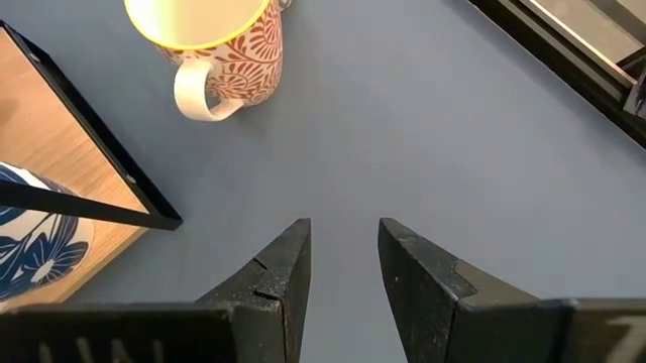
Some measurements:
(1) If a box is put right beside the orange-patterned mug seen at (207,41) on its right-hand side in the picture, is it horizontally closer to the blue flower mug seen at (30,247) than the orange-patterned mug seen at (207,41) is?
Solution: no
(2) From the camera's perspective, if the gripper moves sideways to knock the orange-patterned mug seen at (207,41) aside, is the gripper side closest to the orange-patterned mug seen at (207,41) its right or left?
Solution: left
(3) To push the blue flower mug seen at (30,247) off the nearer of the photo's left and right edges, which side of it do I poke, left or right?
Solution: right
